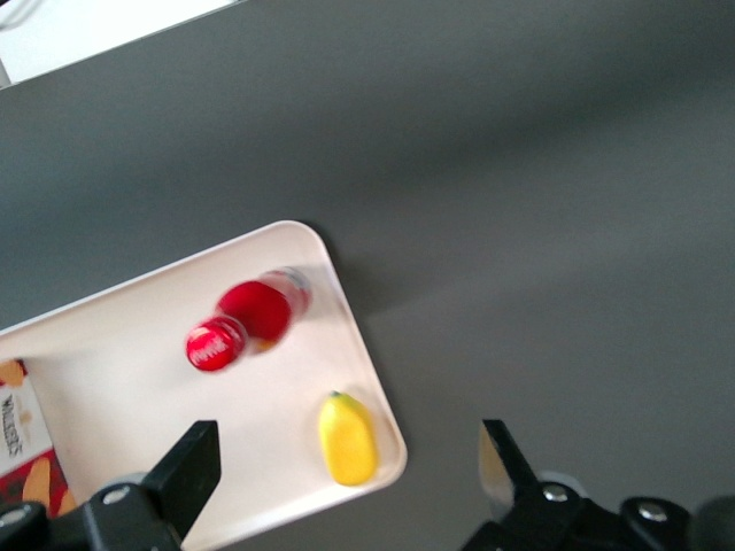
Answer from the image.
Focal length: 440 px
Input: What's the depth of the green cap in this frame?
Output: I'd need a view that shows the green cap, and this one doesn't.
